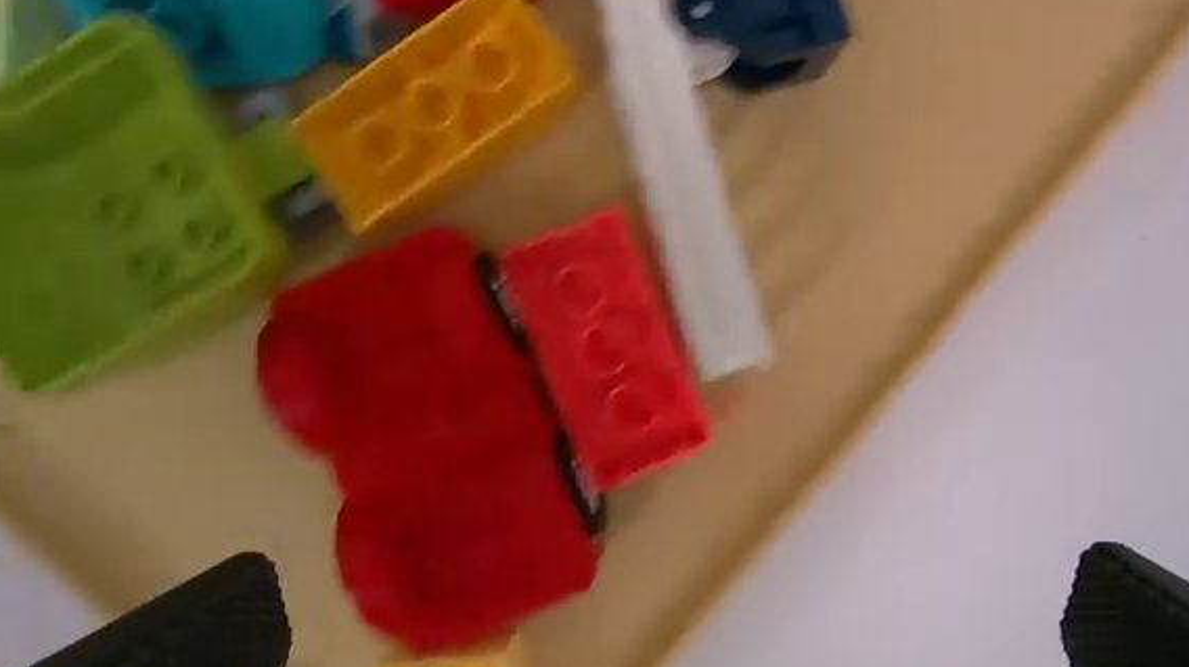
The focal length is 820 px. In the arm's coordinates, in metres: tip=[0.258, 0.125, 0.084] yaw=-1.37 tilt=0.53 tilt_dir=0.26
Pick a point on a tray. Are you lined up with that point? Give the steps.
Tray: at (911, 189)
Spot straight below the gripper: (695, 464)
Error right in the picture ≈ 0.057 m
Error up in the picture ≈ 0.071 m
Picture right, in the arm's axes = (cos(yaw), sin(yaw)) = (cos(-1.37), sin(-1.37)) = (0.199, -0.980)
Picture up, in the arm's axes = (-sin(yaw), cos(yaw)) = (0.980, 0.199)
Move = error right * picture right + error up * picture up = 0.057 * (0.199, -0.980) + 0.071 * (0.980, 0.199) = (0.081, -0.042) m
Goal = tip + move = (0.258, 0.125) + (0.081, -0.042) = (0.339, 0.083) m
Distance to move = sqrt(0.081^2 + (-0.042)^2) = 0.091 m
Lined up (within 0.02 m)? 0.091 >= 0.02, so no
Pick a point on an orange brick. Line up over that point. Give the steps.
Orange brick: at (440, 103)
Spot straight below the gripper: (695, 464)
Error right in the picture ≈ -0.060 m
Error up in the picture ≈ 0.089 m
Picture right, in the arm's axes = (cos(yaw), sin(yaw)) = (cos(-1.37), sin(-1.37)) = (0.199, -0.980)
Picture up, in the arm's axes = (-sin(yaw), cos(yaw)) = (0.980, 0.199)
Move = error right * picture right + error up * picture up = -0.060 * (0.199, -0.980) + 0.089 * (0.980, 0.199) = (0.075, 0.077) m
Goal = tip + move = (0.258, 0.125) + (0.075, 0.077) = (0.333, 0.202) m
Distance to move = sqrt(0.075^2 + 0.077^2) = 0.107 m
Lined up to begin with (within 0.02 m)? 0.107 >= 0.02, so no
